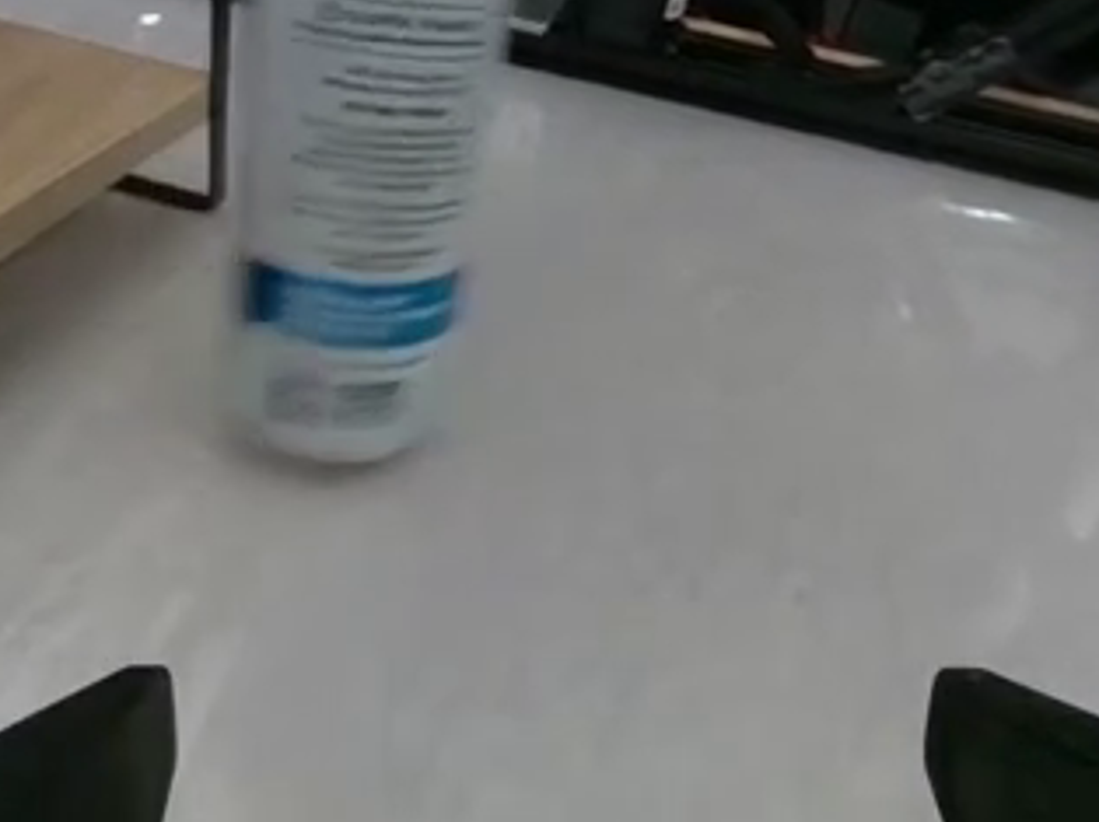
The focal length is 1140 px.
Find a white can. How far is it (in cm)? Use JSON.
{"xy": [379, 26], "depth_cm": 21.9}
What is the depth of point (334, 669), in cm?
23.5
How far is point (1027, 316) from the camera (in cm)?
42.2
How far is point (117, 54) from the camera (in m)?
0.360
